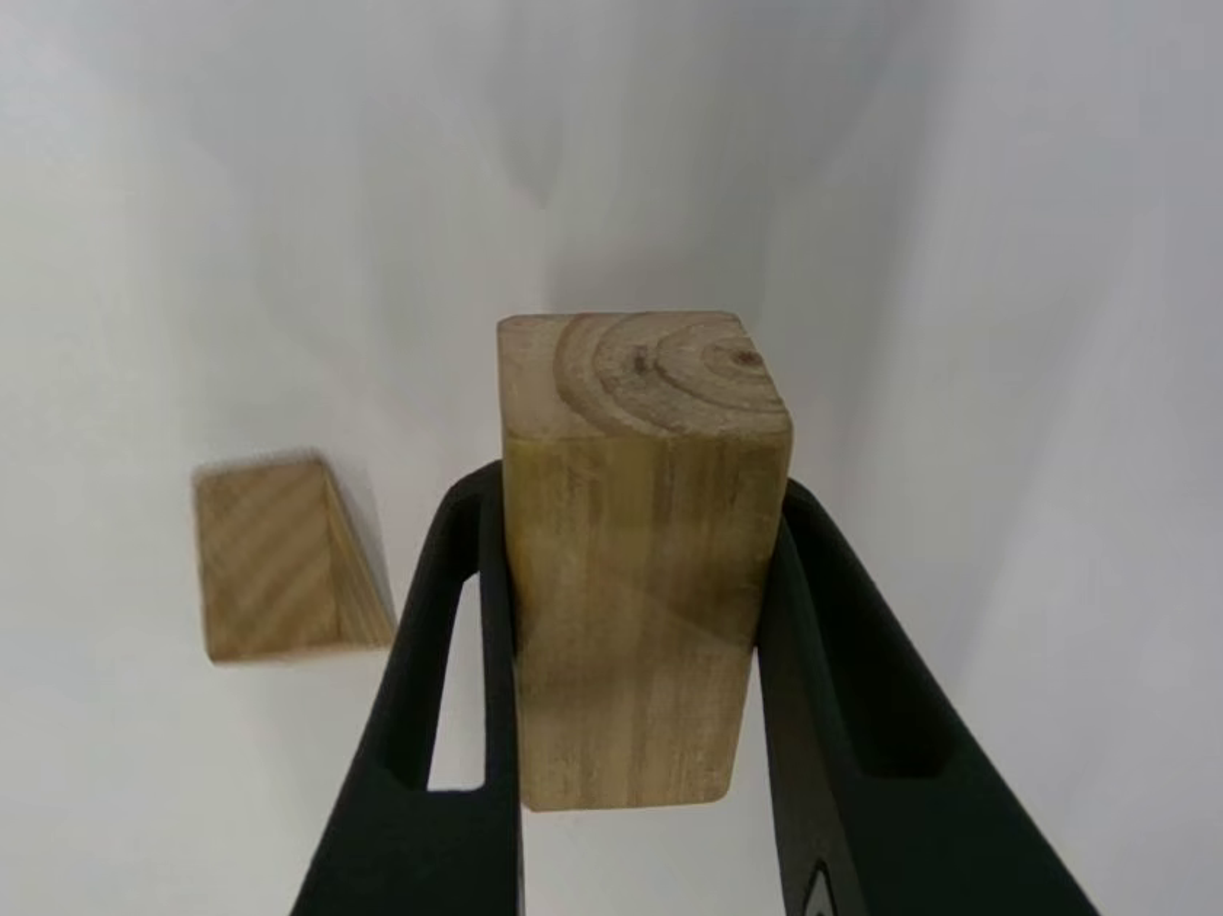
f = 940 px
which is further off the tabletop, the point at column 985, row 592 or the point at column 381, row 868 point at column 381, row 868
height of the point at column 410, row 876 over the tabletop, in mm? 104
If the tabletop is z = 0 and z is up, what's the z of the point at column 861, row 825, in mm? 100
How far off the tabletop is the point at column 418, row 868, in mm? 103
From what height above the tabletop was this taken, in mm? 144
